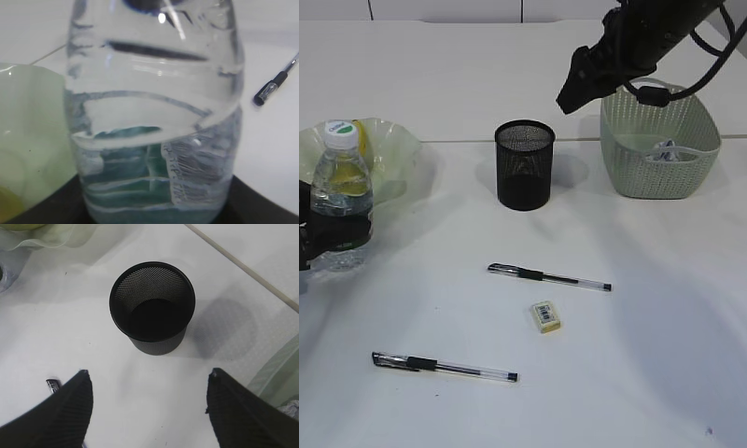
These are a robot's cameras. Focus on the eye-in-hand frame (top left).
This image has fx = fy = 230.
more distant: the pen at pixel (275, 84) or the spot at (10, 20)	The spot at (10, 20).
the pen at pixel (275, 84) to the spot at (27, 86) straight line	25.8 cm.
closest between the spot at (244, 131) and the spot at (32, 194)	The spot at (32, 194).
closest to lens, the spot at (27, 86) or the spot at (73, 201)	The spot at (73, 201).
distant one of the spot at (276, 124), the spot at (230, 95)	The spot at (230, 95).
direct distance the spot at (32, 194)–the spot at (73, 201)	12.7 cm.
